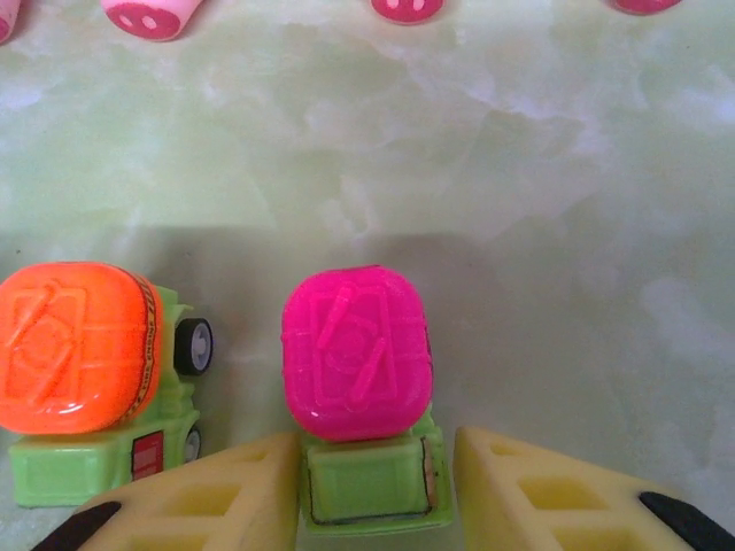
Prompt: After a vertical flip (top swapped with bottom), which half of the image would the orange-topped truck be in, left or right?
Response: left

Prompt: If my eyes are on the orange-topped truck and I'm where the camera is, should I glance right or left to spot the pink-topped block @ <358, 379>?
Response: right

